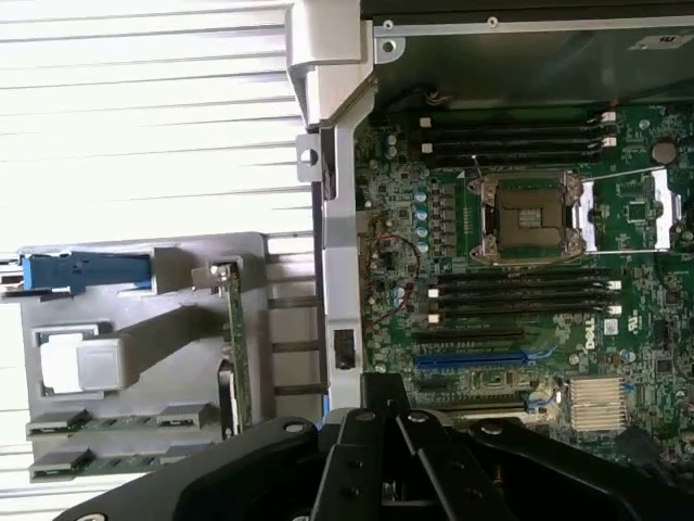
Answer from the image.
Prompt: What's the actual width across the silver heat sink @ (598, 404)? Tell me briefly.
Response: About 4.6 cm.

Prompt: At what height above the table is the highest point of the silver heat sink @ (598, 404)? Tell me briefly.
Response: Its top is 2.1 cm up.

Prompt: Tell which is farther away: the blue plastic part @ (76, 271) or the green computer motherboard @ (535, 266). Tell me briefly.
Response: The green computer motherboard, by depth.

